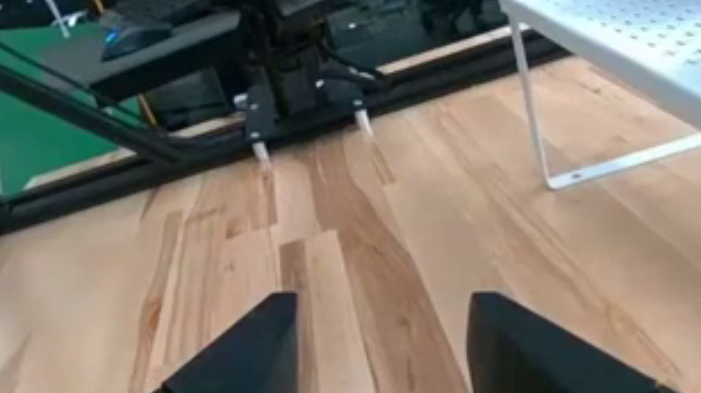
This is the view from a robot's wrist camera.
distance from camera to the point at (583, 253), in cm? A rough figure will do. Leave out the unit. 43
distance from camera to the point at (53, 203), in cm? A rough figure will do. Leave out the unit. 77
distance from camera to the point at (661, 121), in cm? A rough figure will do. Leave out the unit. 56
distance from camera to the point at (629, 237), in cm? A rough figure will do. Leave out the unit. 43
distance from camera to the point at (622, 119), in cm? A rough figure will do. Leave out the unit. 58
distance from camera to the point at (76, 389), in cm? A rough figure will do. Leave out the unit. 45
